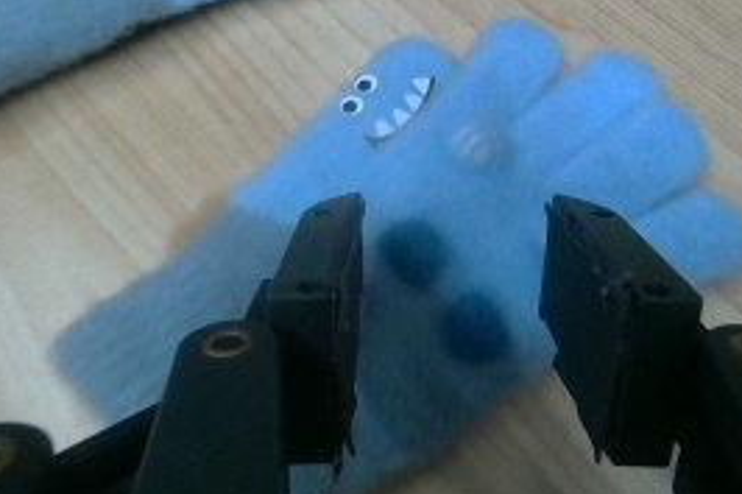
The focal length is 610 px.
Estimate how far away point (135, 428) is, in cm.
6.2
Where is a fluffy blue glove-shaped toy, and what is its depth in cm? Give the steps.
Position in the image: (456, 140)
Opposite edges: (308, 128), (481, 415)
Apparent size = √((481 - 308)² + (415 - 128)²) = 335 px
Actual size ≈ 6.7 cm
Depth = focal length · actual size / apparent size = 610 · 6.7 / 335 = 12.2 cm
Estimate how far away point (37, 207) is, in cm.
13.8
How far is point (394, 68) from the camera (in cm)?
13.5
